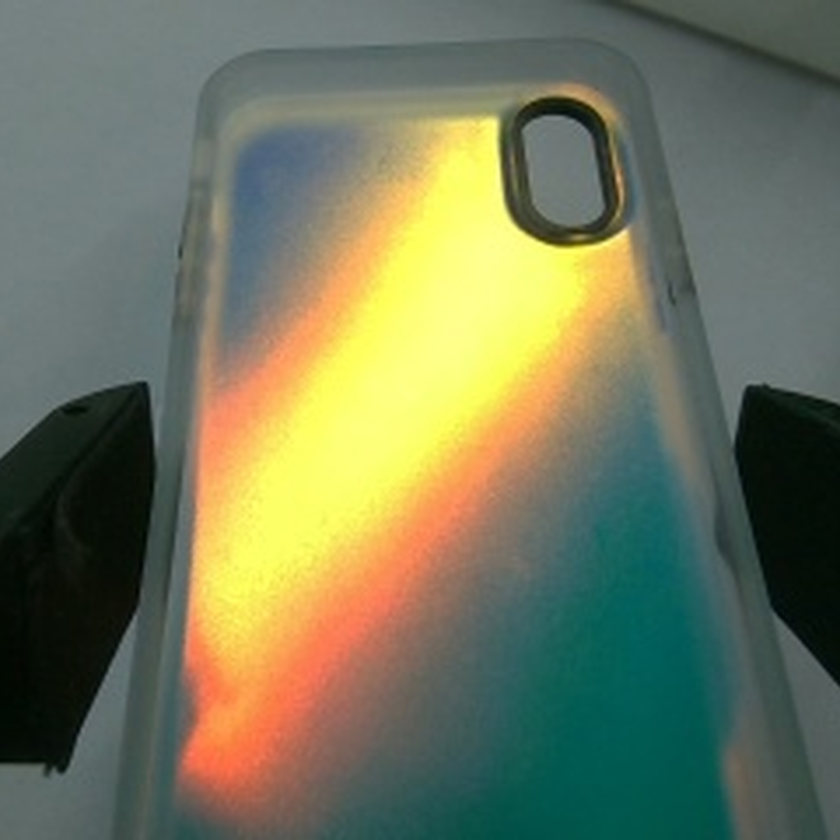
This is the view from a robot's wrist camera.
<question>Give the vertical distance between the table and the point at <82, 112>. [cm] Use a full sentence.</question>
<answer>Relative to the table, the height of the point at <82, 112> is 0.0 cm.</answer>
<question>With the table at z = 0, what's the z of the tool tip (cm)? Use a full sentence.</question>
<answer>The tool tip's height over the table is 3.2 cm.</answer>
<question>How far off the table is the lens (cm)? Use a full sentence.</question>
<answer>The lens's height over the table is 12.8 cm.</answer>
